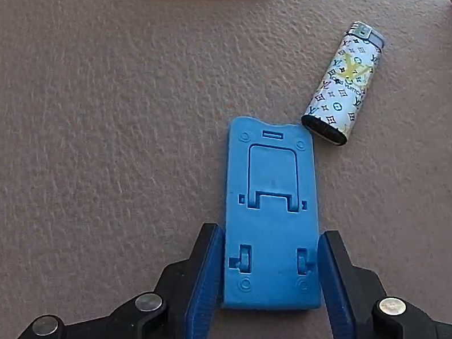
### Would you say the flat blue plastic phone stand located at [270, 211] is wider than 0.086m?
nope

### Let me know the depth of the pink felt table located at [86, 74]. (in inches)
approx. 5.5in

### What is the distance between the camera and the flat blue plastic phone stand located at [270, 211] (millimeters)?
approx. 130mm

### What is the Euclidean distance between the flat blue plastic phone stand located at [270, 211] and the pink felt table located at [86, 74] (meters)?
approx. 0.100m

